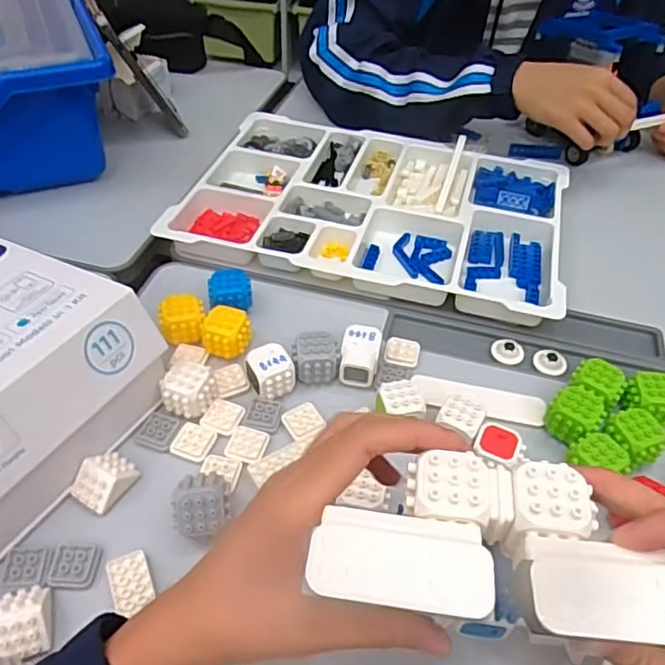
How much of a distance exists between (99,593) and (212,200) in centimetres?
40.4

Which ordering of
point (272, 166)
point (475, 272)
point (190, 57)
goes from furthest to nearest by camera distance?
1. point (190, 57)
2. point (272, 166)
3. point (475, 272)

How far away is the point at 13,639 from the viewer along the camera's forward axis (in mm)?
342

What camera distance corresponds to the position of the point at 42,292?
0.432 m

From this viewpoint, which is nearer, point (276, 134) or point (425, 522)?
point (425, 522)

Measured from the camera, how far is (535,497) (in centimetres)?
25.0

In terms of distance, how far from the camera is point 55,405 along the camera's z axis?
38.7 cm

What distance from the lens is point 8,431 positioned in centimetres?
36.5

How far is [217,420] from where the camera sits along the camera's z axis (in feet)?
1.514

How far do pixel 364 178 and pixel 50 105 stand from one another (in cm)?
33.8

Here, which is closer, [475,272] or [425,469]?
[425,469]

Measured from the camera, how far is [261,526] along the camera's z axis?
258 mm

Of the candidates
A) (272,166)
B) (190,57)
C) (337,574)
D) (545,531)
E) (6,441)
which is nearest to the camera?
(337,574)

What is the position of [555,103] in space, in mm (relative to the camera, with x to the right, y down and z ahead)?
(234, -240, 644)

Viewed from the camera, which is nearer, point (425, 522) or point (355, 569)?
point (355, 569)

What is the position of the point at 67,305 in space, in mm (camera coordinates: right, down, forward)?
(-179, -18, 416)

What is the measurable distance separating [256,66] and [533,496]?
2.768ft

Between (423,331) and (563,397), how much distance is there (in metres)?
0.136

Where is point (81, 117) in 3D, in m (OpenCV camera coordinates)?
(-0.259, -0.222, 0.635)

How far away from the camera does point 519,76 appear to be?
26.17 inches

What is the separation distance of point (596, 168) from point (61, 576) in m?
0.723

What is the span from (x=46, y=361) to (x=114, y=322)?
0.051 m

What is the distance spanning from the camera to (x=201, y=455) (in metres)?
0.441
